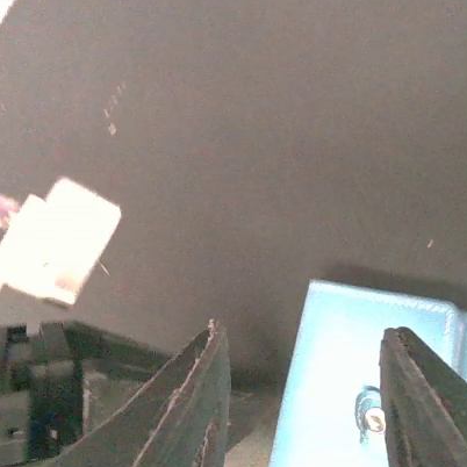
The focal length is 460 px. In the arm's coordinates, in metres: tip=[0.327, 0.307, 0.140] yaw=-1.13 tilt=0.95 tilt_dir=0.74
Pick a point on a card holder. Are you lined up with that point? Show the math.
Card holder: pixel (360, 379)
Where the gripper would land if lowered vertically: (414, 379)
Offset right in the picture ~ -0.020 m
Offset up in the picture ~ 0.000 m
Picture right, in the arm's axes = (cos(yaw), sin(yaw)) = (cos(-1.13), sin(-1.13)) = (0.427, -0.904)
Picture up, in the arm's axes = (-sin(yaw), cos(yaw)) = (0.904, 0.427)
Move = offset right * picture right + offset up * picture up = -0.020 * (0.427, -0.904) + 0.000 * (0.904, 0.427) = (-0.009, 0.018) m
New position = tip + move = (0.327, 0.307) + (-0.009, 0.018) = (0.318, 0.325) m
Length of the move = sqrt((-0.009)**2 + 0.018**2) = 0.02012 m
Lined up (within 0.02 m)? 0.02012 >= 0.02, so no
